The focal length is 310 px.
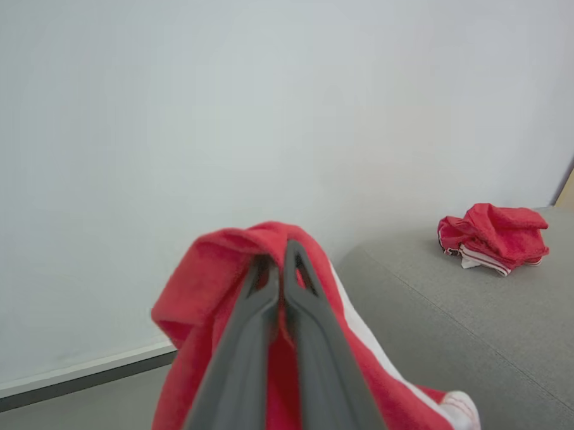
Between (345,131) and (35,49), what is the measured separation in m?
0.549

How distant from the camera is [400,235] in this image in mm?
708

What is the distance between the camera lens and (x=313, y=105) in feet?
2.044

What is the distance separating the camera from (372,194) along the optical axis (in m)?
0.823

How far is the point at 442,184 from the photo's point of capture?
0.962 meters

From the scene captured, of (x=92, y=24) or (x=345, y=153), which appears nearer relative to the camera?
(x=92, y=24)

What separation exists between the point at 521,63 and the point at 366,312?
0.878 meters

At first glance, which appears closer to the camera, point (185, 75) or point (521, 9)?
point (185, 75)

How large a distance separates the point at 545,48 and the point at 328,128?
0.819 metres

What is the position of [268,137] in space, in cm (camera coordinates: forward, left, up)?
(60.1, 3.5, 14.9)

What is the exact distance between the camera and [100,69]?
42.2 cm

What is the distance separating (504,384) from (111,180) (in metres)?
0.654

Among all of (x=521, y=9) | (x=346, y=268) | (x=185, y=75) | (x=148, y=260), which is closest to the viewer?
(x=185, y=75)

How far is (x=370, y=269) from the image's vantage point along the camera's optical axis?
0.630 metres

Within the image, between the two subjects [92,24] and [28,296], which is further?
[28,296]

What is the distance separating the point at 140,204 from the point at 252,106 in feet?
0.860

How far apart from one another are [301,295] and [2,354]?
69.4 cm

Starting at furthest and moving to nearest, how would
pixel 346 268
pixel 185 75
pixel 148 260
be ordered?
1. pixel 346 268
2. pixel 148 260
3. pixel 185 75

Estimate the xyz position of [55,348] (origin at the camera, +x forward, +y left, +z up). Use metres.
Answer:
(0.544, 0.438, -0.254)

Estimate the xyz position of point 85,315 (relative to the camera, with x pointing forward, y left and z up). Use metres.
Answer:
(0.550, 0.379, -0.189)

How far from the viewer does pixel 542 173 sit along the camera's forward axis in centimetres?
131.8

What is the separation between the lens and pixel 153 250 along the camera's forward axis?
57.0 centimetres

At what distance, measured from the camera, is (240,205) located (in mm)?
628
